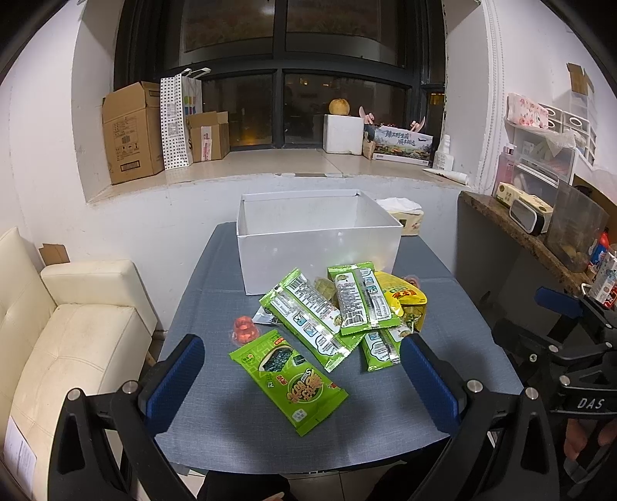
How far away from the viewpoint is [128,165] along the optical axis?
26.79 inches

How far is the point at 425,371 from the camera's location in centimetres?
8.2

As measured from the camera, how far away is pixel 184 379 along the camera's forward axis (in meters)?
0.082

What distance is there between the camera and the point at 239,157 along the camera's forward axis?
0.888 m

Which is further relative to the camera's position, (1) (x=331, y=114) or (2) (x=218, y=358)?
(1) (x=331, y=114)

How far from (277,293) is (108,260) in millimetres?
806

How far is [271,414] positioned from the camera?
9.67 inches

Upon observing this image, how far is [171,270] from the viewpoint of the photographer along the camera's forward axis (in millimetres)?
773

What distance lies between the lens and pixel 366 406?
0.255 m

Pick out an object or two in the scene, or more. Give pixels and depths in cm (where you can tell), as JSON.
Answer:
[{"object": "green seaweed pack", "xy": [287, 380], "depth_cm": 27.3}, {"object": "open white box", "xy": [316, 247], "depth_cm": 38.2}, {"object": "cream sofa", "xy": [73, 328]}, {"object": "yellow pack", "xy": [403, 297], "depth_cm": 34.3}, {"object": "grey-blue table", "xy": [239, 424], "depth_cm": 23.1}, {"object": "counter", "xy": [527, 238]}]

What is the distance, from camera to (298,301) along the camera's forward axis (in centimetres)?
34.4

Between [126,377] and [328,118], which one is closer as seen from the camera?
[126,377]

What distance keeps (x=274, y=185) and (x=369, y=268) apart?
1.327ft

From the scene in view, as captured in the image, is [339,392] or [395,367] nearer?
[339,392]

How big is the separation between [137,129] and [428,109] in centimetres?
135.8

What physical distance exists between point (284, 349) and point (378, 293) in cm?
15.5

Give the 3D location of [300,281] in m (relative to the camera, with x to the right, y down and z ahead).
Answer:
(-0.005, 0.023, 0.363)

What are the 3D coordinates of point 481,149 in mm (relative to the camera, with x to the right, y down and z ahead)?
(668, -443, 623)
